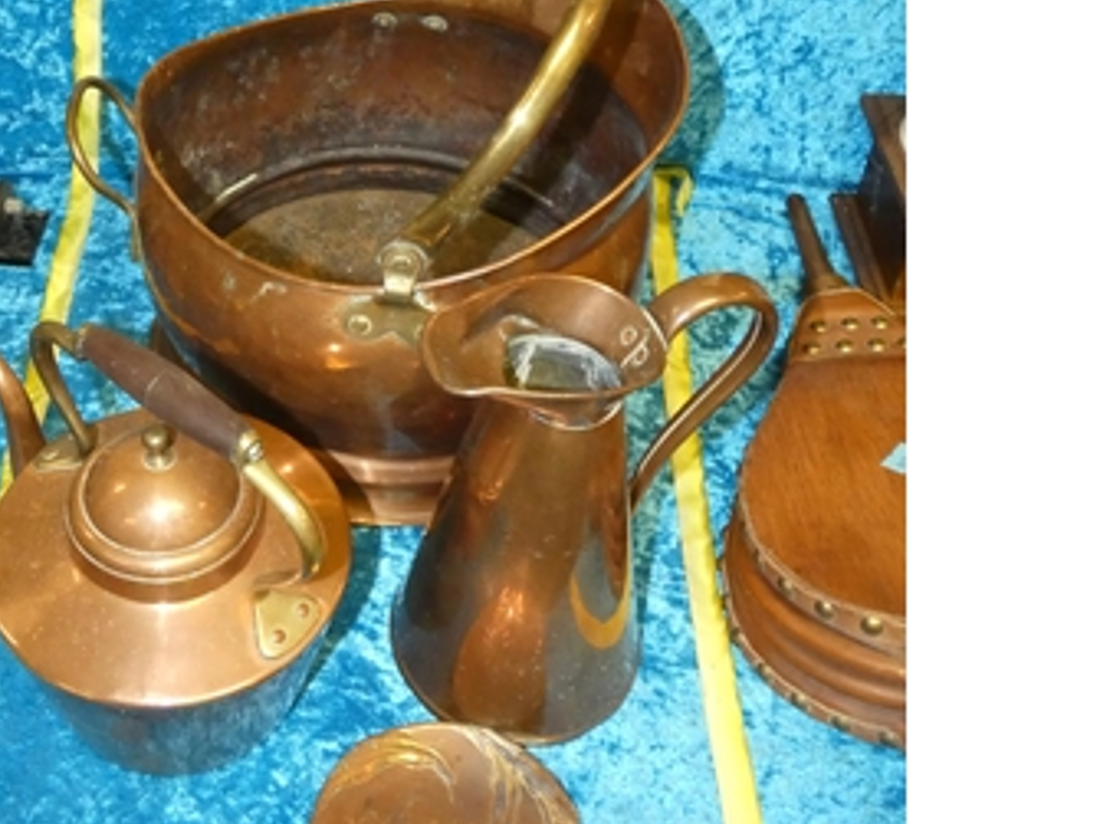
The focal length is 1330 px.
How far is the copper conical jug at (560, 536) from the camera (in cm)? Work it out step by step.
Opposite edges: (720, 272), (524, 744)
Real span ~ 29.7 cm
Span in the image = sqrt((720 - 524)**2 + (744 - 272)**2) = 511 px
Depth = focal length * real span / span in the image = 1330 * 29.7 / 511 = 77.3 cm
